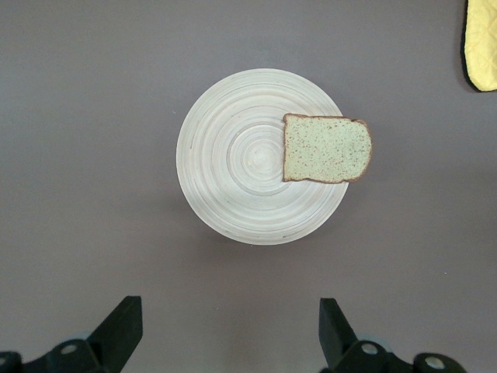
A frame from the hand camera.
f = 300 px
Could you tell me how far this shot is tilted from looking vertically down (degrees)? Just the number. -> 11
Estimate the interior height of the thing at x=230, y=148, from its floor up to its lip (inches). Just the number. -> 1.1
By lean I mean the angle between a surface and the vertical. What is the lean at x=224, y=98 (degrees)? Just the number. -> 73
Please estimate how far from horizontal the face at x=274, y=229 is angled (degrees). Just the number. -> 22
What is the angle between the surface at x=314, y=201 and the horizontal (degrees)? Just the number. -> 20
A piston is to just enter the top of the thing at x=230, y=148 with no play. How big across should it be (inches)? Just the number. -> 11.0
